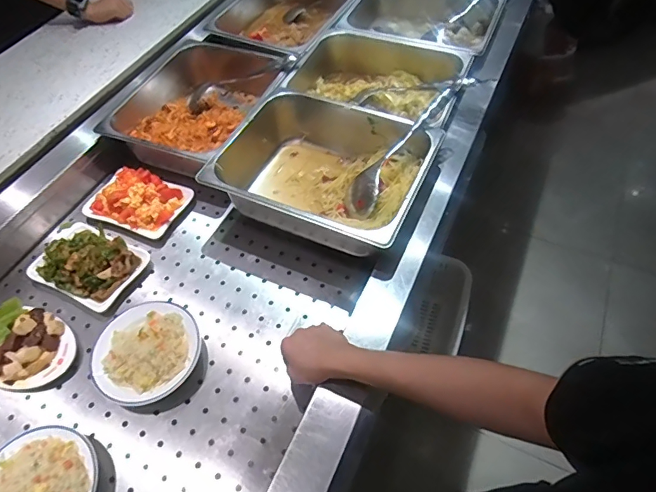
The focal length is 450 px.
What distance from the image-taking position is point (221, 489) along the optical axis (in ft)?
1.818

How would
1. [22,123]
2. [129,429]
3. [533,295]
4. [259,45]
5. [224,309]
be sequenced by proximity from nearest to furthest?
[129,429] → [224,309] → [22,123] → [259,45] → [533,295]

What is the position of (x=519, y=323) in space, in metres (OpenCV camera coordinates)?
(0.668, 0.271, 1.562)

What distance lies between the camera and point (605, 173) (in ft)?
6.190

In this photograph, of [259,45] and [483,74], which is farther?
[259,45]

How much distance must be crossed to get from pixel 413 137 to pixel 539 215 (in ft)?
3.959

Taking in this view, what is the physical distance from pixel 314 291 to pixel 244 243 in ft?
0.513

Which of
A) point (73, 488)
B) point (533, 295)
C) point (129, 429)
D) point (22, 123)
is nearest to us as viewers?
point (73, 488)

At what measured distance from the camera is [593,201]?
1799 millimetres

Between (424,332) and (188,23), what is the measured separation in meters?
0.909

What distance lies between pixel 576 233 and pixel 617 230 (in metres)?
0.169

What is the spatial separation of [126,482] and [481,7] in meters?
1.125

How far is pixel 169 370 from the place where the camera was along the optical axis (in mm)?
603

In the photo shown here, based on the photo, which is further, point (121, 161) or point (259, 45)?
point (259, 45)

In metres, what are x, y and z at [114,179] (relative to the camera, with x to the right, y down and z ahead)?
(-0.381, -0.118, 0.798)

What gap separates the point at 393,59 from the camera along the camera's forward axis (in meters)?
0.954

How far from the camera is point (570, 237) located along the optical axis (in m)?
1.720

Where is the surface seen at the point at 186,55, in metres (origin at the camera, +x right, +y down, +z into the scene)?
(-0.296, -0.399, 0.935)

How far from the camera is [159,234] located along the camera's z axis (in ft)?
2.509

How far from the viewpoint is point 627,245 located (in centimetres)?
170.6

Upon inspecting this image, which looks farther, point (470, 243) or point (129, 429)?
point (470, 243)

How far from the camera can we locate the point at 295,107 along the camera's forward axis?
80.6 cm

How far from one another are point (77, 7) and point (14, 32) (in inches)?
29.93
